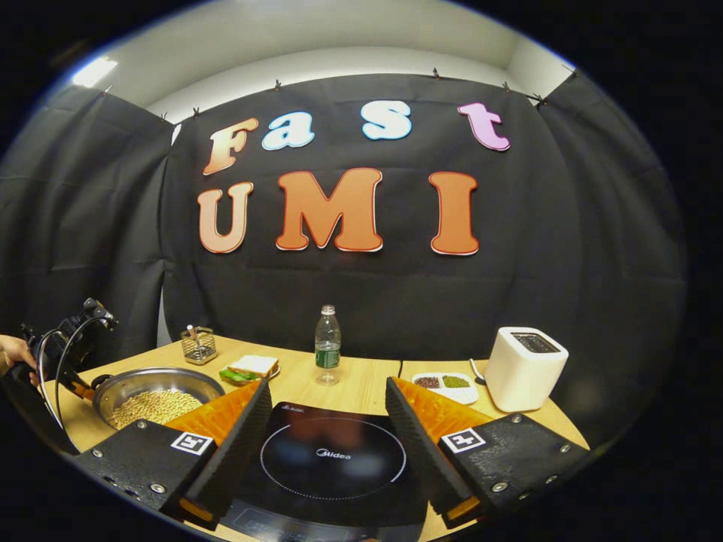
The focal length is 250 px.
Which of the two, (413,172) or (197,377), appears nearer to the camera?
(197,377)

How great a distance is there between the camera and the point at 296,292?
785 millimetres

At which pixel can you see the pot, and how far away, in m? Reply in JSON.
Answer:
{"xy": [155, 388], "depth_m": 0.326}

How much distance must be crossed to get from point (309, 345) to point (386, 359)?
10.44 inches

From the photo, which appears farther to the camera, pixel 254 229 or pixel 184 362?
pixel 254 229

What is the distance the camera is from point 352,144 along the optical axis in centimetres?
71.6

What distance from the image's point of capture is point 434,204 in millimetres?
700

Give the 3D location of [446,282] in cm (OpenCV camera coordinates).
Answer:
(25.5, 3.4, 71.3)

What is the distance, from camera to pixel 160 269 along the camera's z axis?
2.717 ft

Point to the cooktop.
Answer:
(332, 459)

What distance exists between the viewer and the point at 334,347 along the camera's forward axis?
50.1 cm

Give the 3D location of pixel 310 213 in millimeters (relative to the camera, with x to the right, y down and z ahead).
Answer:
(-153, -209, 753)

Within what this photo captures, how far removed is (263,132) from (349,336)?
0.90 metres

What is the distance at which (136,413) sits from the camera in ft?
0.75

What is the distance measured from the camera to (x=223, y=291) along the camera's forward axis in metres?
0.84

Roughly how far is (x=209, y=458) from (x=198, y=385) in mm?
463

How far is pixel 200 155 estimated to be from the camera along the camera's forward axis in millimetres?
796

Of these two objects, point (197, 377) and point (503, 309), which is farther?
point (503, 309)

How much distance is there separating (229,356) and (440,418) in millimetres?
724
